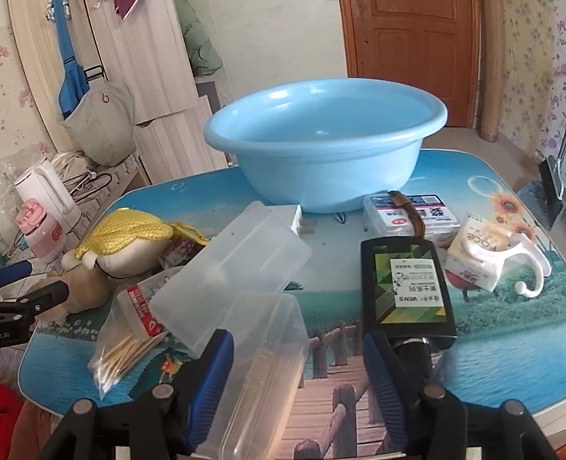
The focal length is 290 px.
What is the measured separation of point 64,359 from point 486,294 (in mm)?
380

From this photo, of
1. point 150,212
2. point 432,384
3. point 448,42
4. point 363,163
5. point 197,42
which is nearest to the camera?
point 432,384

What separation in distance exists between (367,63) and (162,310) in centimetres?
171.5

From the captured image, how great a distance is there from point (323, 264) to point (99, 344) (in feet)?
0.644

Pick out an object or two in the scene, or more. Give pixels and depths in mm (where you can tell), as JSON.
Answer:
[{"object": "clear lid", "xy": [232, 271]}, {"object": "light blue basin", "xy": [326, 140], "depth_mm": 191}, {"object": "small white box", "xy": [410, 218], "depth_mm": 213}, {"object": "tissue pack", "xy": [476, 232], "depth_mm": 198}, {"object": "white hook", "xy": [509, 253], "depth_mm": 174}, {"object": "black packet", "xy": [410, 290], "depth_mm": 171}]

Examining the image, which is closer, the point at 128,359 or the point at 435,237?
the point at 128,359

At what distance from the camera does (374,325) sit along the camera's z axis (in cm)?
15.7

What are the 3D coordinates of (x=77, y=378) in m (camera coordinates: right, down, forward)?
(-0.185, 0.123, 0.181)

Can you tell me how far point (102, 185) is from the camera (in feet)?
2.661

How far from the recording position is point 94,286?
0.226 m

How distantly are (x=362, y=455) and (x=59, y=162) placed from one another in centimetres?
123.7

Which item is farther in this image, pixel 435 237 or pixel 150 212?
pixel 150 212

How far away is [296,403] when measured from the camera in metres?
0.149

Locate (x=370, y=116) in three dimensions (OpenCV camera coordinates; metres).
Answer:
(0.114, -0.155, 0.353)

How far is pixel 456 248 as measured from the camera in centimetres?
19.2

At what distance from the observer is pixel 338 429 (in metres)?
0.132

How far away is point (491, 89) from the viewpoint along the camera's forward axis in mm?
1263

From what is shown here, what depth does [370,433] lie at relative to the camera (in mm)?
126
